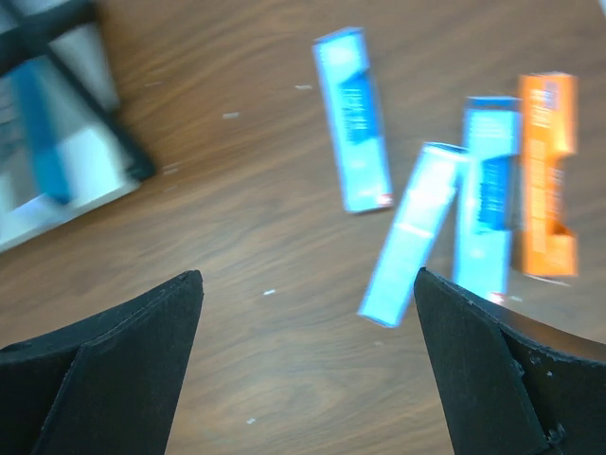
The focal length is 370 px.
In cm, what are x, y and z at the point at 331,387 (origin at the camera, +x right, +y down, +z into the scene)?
(2.1, 15.3, 37.0)

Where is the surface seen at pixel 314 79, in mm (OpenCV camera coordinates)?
(4, -157, 378)

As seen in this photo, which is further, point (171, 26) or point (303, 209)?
point (171, 26)

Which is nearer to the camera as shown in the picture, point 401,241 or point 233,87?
point 401,241

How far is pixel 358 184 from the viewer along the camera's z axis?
0.332m

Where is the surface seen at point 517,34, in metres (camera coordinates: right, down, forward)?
(0.184, -0.177, 0.328)

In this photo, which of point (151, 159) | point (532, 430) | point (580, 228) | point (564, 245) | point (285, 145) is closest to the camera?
point (532, 430)

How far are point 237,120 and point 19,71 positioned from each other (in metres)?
0.259

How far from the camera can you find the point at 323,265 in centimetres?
37.4

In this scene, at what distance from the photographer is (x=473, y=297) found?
0.110 m

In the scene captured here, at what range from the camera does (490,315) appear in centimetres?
9.4

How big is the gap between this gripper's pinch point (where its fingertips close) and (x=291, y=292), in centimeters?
23.8

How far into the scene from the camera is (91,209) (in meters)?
0.440

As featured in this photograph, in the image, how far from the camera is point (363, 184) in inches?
13.01

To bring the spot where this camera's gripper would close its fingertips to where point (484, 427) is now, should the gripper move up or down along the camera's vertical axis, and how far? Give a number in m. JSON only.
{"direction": "down", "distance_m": 0.029}

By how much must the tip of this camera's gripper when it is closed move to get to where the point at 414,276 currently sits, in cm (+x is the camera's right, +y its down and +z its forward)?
(8.9, 1.8, 16.4)

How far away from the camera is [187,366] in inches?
16.32

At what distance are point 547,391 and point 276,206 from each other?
0.336m

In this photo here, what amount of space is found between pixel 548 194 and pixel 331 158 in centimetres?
19.0

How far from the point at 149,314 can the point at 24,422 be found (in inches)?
1.67

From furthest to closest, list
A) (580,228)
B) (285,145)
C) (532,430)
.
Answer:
1. (285,145)
2. (580,228)
3. (532,430)

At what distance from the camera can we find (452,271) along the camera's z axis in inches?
13.41

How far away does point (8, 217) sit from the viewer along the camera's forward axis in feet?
1.496

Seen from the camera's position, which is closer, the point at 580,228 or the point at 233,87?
the point at 580,228

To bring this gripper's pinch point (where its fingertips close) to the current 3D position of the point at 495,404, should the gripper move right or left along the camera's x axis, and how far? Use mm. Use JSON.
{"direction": "right", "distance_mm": 44}

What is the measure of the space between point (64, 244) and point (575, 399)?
0.538 metres

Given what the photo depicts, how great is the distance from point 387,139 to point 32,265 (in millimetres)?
471
